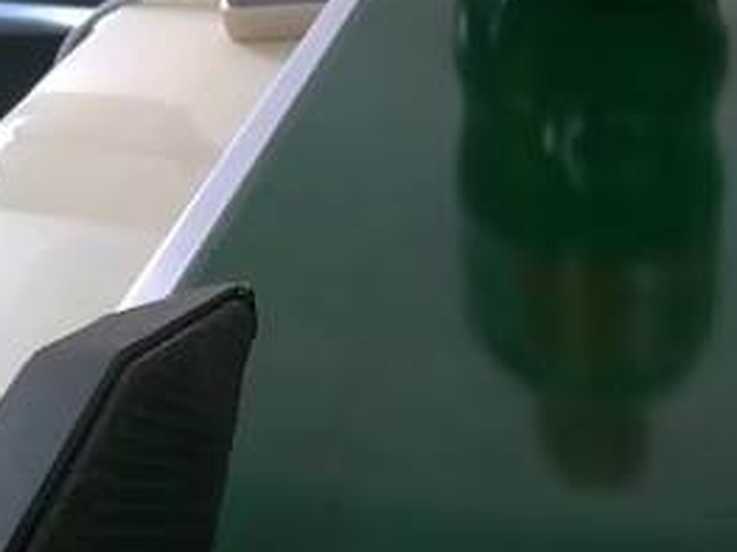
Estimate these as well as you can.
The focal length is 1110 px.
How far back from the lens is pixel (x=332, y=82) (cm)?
About 18.9 centimetres.

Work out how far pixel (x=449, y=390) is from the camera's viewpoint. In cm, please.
About 12.9 centimetres.

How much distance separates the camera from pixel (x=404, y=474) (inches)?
About 4.7 inches.

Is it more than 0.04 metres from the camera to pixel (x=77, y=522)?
Yes.

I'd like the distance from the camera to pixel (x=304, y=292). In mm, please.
About 145 millimetres.

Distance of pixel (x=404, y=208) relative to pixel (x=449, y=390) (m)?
About 0.038 metres.

